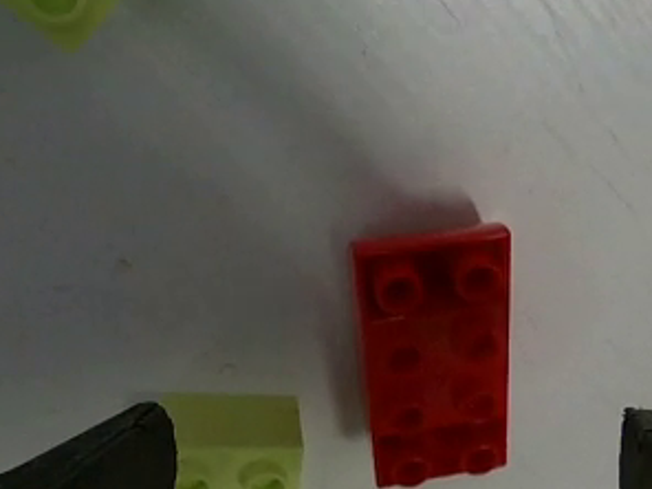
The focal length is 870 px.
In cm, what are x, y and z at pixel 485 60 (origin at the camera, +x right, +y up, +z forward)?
(3.2, 3.6, 17.2)

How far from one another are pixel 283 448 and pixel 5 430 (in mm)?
64

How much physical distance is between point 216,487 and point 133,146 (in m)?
0.075

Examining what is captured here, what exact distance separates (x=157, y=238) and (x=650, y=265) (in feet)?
0.369

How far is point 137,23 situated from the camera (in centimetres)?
16.2

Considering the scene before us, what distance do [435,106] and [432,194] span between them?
0.019m

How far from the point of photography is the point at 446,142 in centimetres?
17.9

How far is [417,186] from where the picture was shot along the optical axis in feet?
0.600

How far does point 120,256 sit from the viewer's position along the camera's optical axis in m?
0.183

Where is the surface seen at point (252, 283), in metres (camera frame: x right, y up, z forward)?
(-0.015, -0.009, 0.190)

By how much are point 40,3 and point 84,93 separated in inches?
1.12

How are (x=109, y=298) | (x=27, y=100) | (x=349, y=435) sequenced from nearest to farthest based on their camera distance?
1. (x=27, y=100)
2. (x=109, y=298)
3. (x=349, y=435)

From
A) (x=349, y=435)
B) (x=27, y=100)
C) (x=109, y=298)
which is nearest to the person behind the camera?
(x=27, y=100)

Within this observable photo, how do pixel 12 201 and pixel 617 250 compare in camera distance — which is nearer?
pixel 12 201

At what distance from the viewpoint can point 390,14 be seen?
0.544ft

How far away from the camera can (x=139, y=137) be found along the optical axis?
17.2cm

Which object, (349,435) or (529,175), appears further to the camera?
(349,435)

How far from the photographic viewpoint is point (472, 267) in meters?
0.168

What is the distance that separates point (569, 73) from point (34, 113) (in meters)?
0.103

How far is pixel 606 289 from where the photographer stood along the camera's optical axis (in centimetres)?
20.1

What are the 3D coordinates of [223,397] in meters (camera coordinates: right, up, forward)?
(-0.023, -0.036, 0.201)

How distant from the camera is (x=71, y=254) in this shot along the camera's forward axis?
182mm

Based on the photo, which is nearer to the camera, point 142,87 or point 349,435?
point 142,87
